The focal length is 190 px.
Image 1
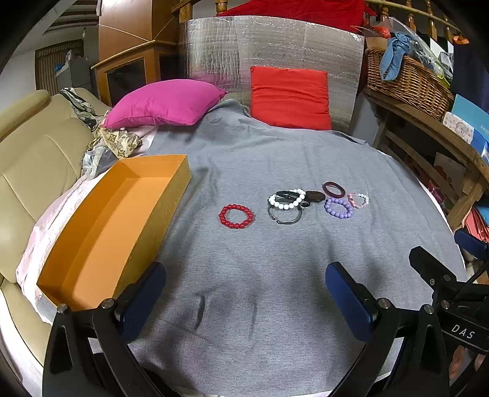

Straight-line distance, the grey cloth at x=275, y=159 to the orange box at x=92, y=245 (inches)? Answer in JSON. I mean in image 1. {"answer_in": 19.0}
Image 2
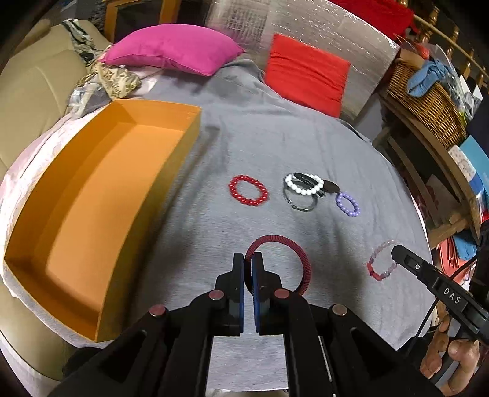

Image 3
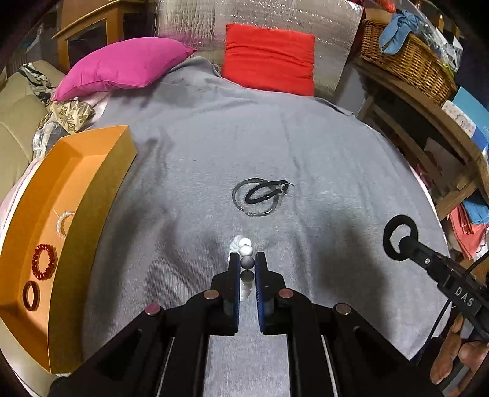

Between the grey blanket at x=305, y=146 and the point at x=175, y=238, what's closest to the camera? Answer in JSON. {"answer": "point at x=175, y=238"}
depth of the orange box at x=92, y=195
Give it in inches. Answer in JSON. {"answer_in": 6.9}
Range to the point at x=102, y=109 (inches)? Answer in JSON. {"answer_in": 15.2}
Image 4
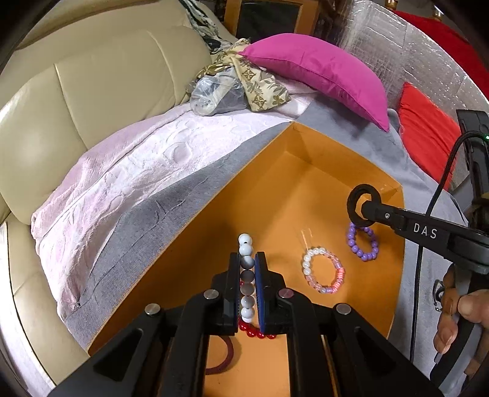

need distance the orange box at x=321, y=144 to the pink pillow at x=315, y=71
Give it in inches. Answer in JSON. {"answer_in": 8.4}
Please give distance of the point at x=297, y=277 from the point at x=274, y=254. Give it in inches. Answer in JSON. {"answer_in": 1.4}
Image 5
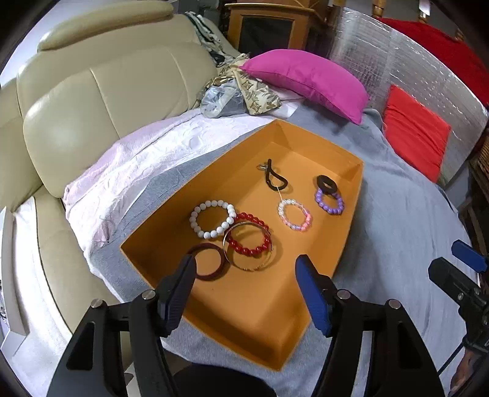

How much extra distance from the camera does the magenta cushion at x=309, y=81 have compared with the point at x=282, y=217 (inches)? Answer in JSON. {"answer_in": 5.1}
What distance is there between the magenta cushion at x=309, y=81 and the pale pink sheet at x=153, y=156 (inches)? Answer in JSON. {"answer_in": 17.2}
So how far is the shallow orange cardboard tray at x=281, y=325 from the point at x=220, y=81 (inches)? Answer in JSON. {"answer_in": 25.7}
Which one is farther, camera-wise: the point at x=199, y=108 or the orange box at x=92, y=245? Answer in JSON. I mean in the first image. {"answer": "point at x=199, y=108"}
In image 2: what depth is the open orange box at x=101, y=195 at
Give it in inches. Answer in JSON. {"answer_in": 8.6}
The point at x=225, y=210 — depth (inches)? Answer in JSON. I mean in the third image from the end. {"answer_in": 9.7}
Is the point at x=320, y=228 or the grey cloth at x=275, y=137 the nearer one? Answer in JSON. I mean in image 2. {"answer": "point at x=320, y=228"}
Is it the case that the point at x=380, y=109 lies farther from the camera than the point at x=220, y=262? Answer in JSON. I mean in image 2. {"answer": true}
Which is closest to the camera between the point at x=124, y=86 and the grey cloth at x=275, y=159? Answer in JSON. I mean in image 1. {"answer": "grey cloth at x=275, y=159"}
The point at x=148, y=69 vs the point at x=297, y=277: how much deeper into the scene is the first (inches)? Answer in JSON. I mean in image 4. {"answer_in": 4.3}
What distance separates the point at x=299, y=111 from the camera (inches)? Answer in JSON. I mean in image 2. {"answer_in": 21.8}
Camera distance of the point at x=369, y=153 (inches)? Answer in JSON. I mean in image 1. {"answer_in": 22.7}
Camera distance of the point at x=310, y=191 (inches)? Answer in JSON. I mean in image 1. {"answer_in": 14.1}
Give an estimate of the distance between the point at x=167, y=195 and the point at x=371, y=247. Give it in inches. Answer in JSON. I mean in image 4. {"answer_in": 11.0}
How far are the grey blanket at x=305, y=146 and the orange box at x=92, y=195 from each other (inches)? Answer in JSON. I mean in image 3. {"answer_in": 14.8}
